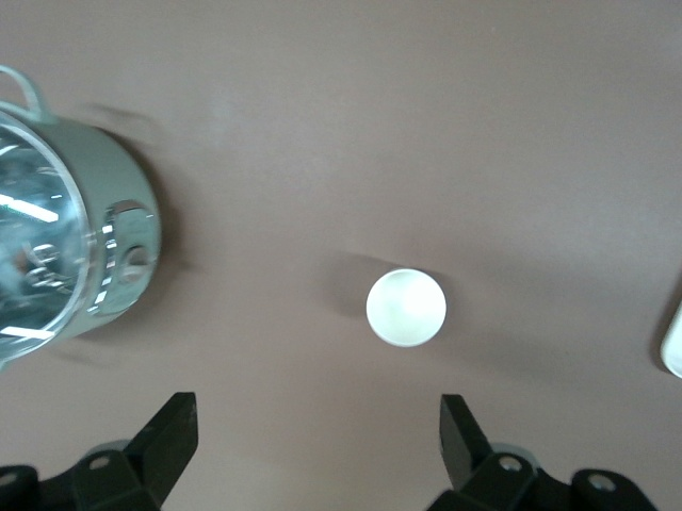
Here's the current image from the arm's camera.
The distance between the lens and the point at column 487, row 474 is 105mm.
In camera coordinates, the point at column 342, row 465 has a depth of 527mm.
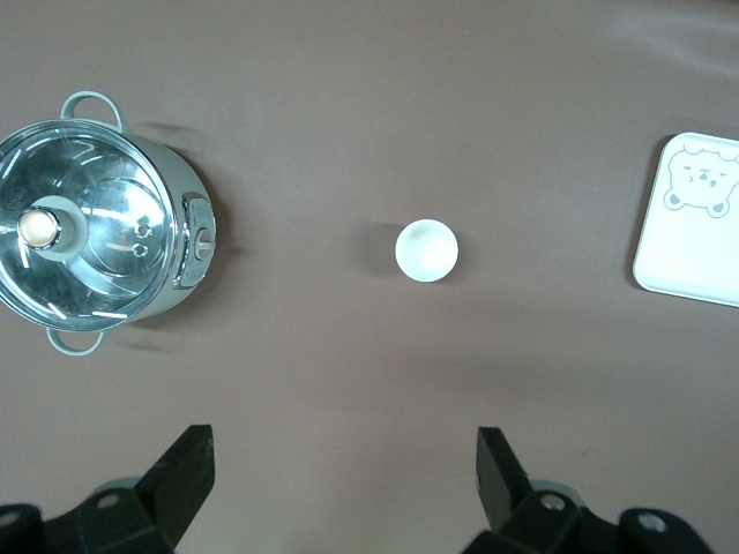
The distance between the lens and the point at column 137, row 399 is 672mm.
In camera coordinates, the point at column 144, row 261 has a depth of 581mm.
